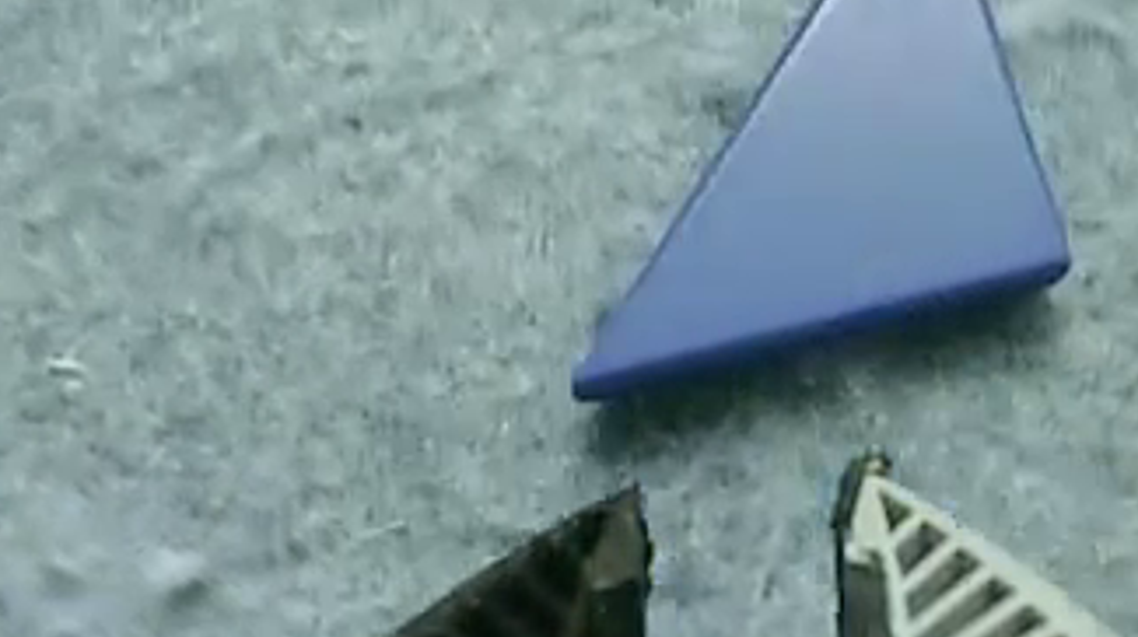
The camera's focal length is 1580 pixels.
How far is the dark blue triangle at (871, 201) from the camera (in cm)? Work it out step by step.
Physical size ≈ 2.9 cm
Opposite edges: (744, 118), (1010, 293)
Size in pixels = √((1010 − 744)² + (293 − 118)²) = 318 px
Depth = focal length × physical size ÷ size in pixels = 1580 × 2.9 ÷ 318 = 14.4 cm
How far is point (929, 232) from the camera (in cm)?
14.4
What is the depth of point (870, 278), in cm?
14.3
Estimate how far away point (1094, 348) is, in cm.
14.9
